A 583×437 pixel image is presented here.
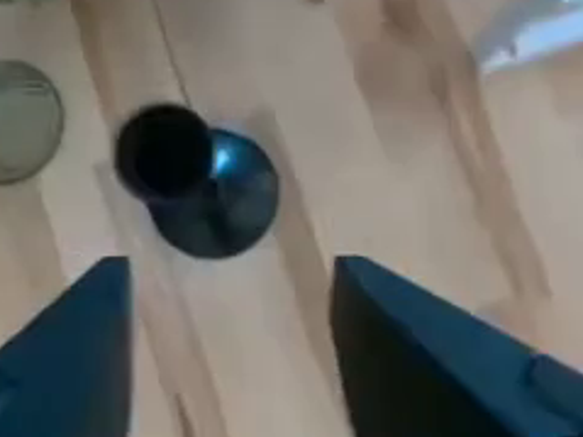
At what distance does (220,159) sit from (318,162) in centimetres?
5.1

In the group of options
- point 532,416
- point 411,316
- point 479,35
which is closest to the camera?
point 532,416

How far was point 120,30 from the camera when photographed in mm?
423

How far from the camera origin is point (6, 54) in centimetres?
42.2

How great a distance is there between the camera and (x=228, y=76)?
0.422m

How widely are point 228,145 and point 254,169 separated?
1.9cm

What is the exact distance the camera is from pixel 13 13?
42.3 centimetres

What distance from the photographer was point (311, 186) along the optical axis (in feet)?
1.374

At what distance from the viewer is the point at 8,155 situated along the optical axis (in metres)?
0.401

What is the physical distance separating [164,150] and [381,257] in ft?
0.610

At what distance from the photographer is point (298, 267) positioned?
16.39 inches

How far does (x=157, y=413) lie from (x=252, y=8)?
218 millimetres

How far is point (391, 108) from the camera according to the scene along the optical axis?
0.421 meters

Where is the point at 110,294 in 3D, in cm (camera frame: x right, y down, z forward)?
(-2.1, 0.9, 9.2)

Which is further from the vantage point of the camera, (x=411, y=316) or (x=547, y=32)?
(x=547, y=32)

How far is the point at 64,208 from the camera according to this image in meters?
0.418

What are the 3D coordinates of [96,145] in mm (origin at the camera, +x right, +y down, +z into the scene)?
(-106, -39, 419)

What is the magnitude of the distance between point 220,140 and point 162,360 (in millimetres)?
118

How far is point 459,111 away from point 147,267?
0.180 meters

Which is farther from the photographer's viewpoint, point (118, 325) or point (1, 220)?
point (1, 220)

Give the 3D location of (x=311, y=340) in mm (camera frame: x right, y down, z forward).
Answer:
(8, 61, 414)

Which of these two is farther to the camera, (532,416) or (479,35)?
(479,35)

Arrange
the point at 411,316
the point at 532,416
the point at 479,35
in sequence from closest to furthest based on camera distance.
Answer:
the point at 532,416 < the point at 411,316 < the point at 479,35
